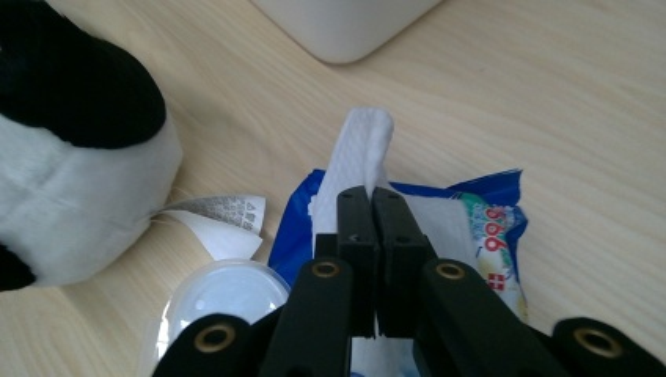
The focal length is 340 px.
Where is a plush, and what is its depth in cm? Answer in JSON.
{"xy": [71, 157], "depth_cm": 15.7}
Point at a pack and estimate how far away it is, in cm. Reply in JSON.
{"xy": [490, 212], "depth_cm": 13.4}
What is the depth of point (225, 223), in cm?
22.0
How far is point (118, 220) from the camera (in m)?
0.186
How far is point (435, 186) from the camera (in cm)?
21.5
